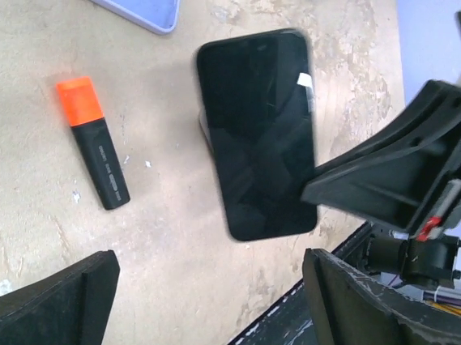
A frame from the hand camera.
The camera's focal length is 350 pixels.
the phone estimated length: 0.14 m
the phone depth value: 0.21 m
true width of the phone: 0.07 m
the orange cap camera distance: 0.26 m
